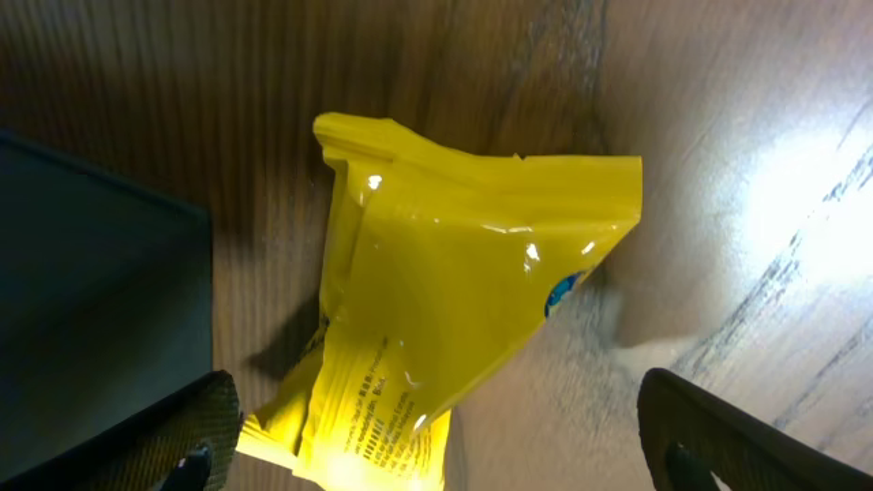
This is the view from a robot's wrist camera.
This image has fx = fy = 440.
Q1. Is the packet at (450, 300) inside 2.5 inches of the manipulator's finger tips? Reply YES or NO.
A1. YES

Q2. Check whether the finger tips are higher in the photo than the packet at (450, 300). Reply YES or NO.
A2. NO

